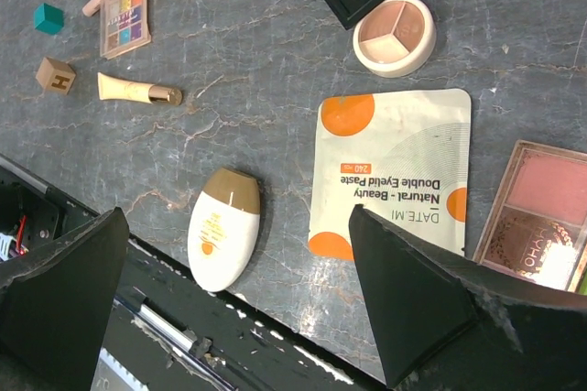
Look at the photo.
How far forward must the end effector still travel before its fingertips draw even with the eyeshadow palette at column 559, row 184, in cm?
Approximately 4.2 cm
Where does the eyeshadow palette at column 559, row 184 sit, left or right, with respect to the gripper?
Right
